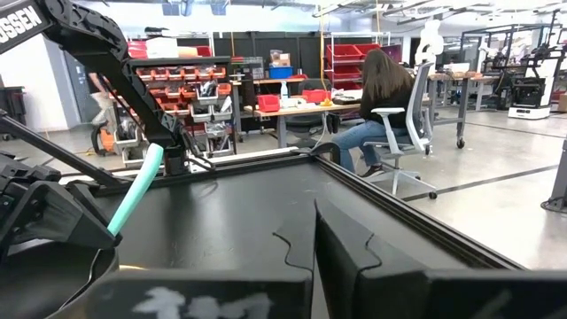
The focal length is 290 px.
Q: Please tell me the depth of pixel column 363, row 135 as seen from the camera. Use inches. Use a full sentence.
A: Relative to the camera, pixel column 363, row 135 sits at a depth of 92.8 inches.
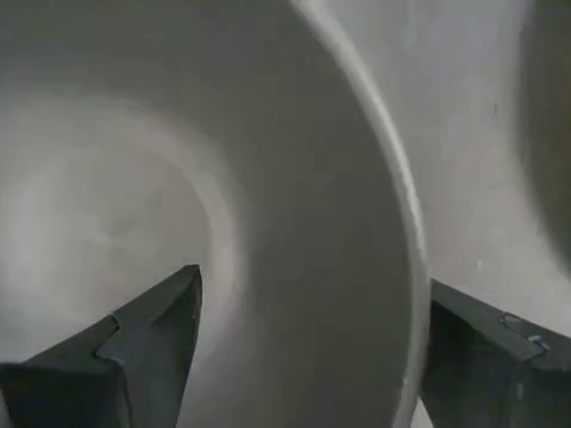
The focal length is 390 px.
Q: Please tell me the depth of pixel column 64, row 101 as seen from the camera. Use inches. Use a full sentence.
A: Relative to the camera, pixel column 64, row 101 sits at a depth of 4.5 inches.
